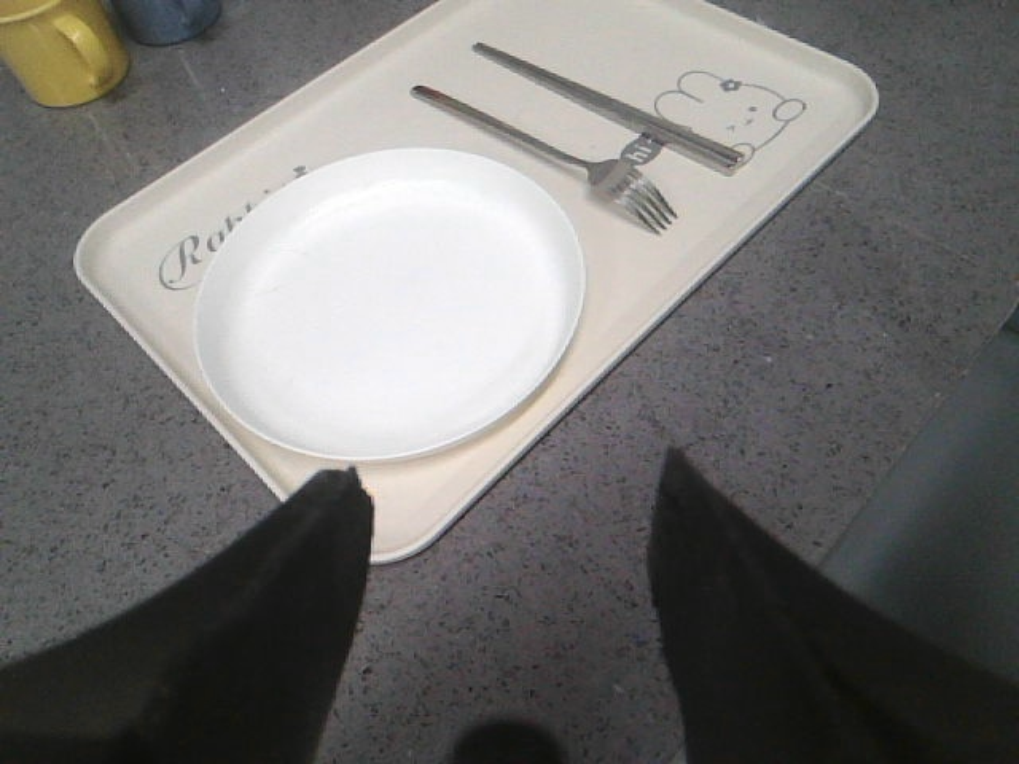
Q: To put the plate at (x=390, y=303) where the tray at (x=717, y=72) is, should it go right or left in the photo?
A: right
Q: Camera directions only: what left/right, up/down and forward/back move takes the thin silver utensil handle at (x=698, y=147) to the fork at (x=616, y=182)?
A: left 47mm; down 24mm; back 27mm
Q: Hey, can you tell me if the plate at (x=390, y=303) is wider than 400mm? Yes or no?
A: no
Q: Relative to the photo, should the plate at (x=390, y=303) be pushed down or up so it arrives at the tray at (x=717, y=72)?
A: up
